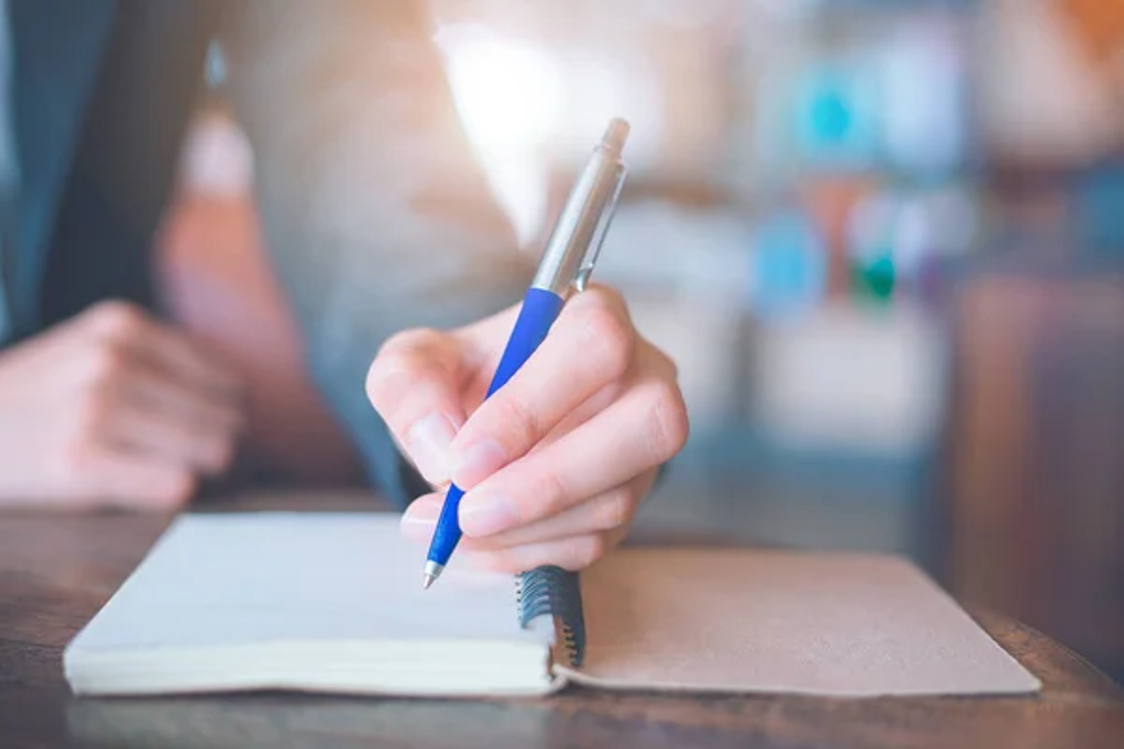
the blue pen at (549, 296) camera range (cm):
49.9
true distance the pen grip at (506, 369) to the silver pen cap at (585, 218) (cm):
4.9
the notepad at (476, 626) or point (34, 497) in front:
notepad at (476, 626)
